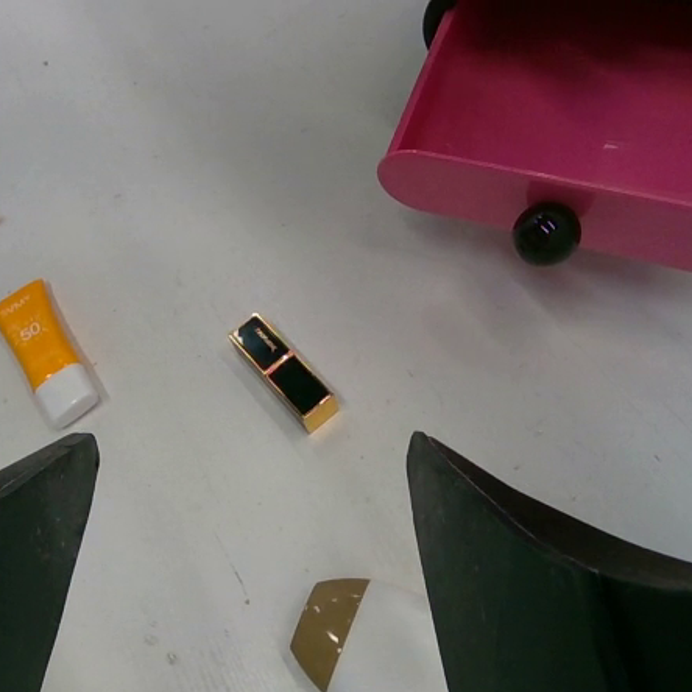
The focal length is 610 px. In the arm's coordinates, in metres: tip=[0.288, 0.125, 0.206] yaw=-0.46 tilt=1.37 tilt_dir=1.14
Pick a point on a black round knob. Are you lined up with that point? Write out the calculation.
Black round knob: pixel (547, 229)
Where the gripper would land if lowered vertically: (325, 579)
Error right in the picture ≈ 0.116 m
Error up in the picture ≈ 0.138 m
Picture right, in the arm's axes = (cos(yaw), sin(yaw)) = (cos(-0.46), sin(-0.46)) = (0.896, -0.444)
Picture up, in the arm's axes = (-sin(yaw), cos(yaw)) = (0.444, 0.896)
Move = error right × picture right + error up × picture up = 0.116 × (0.896, -0.444) + 0.138 × (0.444, 0.896) = (0.165, 0.072) m
Target = tip + move = (0.288, 0.125) + (0.165, 0.072) = (0.453, 0.197) m
Length of the move = √(0.165² + 0.072²) = 0.180 m
Lined up (within 0.02 m)? 0.180 ≥ 0.02, so no
